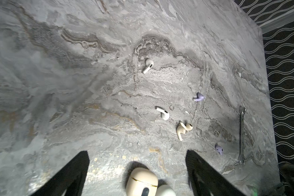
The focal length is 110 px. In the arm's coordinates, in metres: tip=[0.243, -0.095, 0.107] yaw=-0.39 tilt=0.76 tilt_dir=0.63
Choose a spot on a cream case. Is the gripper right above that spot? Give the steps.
Cream case: pixel (142, 183)
Spot straight below the gripper: (109, 136)
Error right in the image ≈ 0.049 m
Error up in the image ≈ -0.066 m
Image right, in the arm's axes = (cos(yaw), sin(yaw)) = (cos(-0.39), sin(-0.39)) = (0.925, -0.380)
Image up, in the arm's axes = (-sin(yaw), cos(yaw)) = (0.380, 0.925)
Move = error right * image right + error up * image up = 0.049 * (0.925, -0.380) + (-0.066) * (0.380, 0.925) = (0.020, -0.080) m
Goal = tip + move = (0.243, -0.095) + (0.020, -0.080) = (0.263, -0.175) m
Distance to move = sqrt(0.020^2 + (-0.080)^2) = 0.082 m
Lined up (within 0.02 m)? 0.082 >= 0.02, so no
